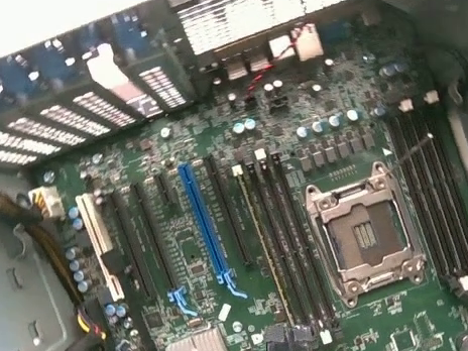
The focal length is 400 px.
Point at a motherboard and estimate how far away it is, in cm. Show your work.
Location: (302, 201)
Edges: (103, 307), (465, 177)
Apparent size = √((465 - 103)² + (307 - 177)²) = 385 px
Real size ≈ 30.7 cm
Distance = focal length · real size / apparent size = 400 · 30.7 / 385 = 31.9 cm
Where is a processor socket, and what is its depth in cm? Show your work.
Location: (362, 225)
Edges: (348, 184), (383, 285)
Apparent size = √((383 - 348)² + (285 - 184)²) = 107 px
Real size ≈ 8.4 cm
Distance = focal length · real size / apparent size = 400 · 8.4 / 107 = 31.4 cm
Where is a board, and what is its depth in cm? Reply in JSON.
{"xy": [404, 326], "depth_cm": 32.2}
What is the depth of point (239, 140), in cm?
31.6
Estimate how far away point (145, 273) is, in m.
0.315
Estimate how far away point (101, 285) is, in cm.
32.1
